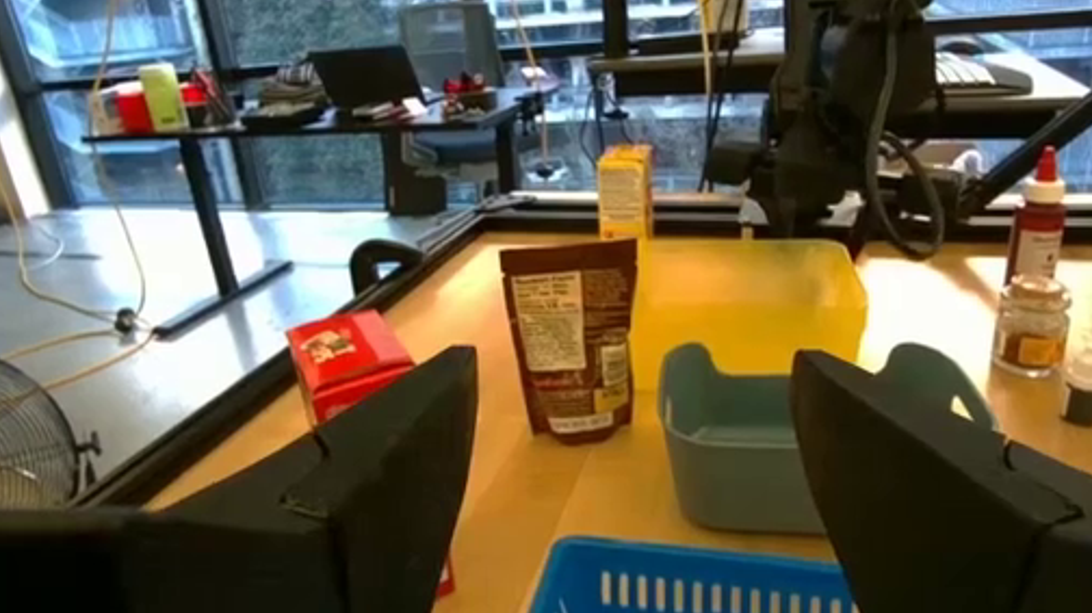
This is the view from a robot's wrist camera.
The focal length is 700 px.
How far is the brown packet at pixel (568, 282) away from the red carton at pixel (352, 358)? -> 0.15 m.
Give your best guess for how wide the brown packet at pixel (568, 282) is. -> 0.07 m.
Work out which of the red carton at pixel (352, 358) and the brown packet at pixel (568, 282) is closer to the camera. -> The red carton.
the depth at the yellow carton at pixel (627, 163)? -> 0.60 m.
